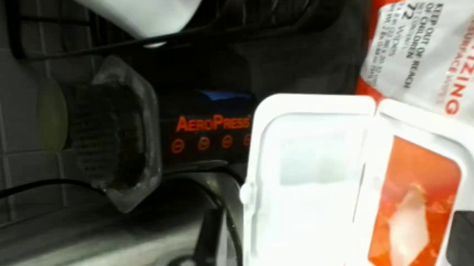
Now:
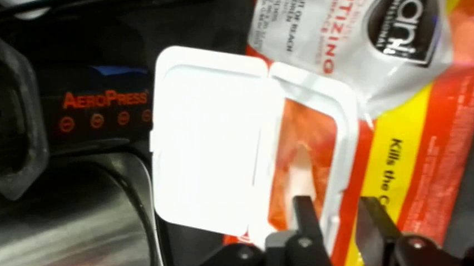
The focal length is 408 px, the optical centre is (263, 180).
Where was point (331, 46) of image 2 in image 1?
[459, 87]
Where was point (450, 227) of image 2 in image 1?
out of view
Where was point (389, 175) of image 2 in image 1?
out of view
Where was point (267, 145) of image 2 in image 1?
[375, 182]
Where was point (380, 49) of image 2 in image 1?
out of view
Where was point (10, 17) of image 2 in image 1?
[138, 47]
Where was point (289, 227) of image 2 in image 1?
out of view
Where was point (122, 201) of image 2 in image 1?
hidden
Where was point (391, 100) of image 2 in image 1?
out of view
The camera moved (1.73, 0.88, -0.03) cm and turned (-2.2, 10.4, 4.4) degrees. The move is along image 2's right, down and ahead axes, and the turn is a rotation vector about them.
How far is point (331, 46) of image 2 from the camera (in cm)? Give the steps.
Same point in image 1: (459, 87)
Lens distortion: small
With the camera's turn undone = (459, 87) rotated by (2.2, -10.4, -4.4) degrees = (368, 66)
Parallax in x = 368 - 331 = 37 px
Pixels from centre = 368 - 263 = 105 px
Depth = (focal length × move right - pixels from centre × move ahead) / parallax = (408 × 1.73 - 105 × (-0.03)) / 37 = (705.84 - (-3.15)) / 37 = 708.99 / 37 = 19.2 cm
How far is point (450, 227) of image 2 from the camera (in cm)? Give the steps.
Same point in image 1: out of view, so can't triangulate
Estimated depth ≈ 24.3 cm
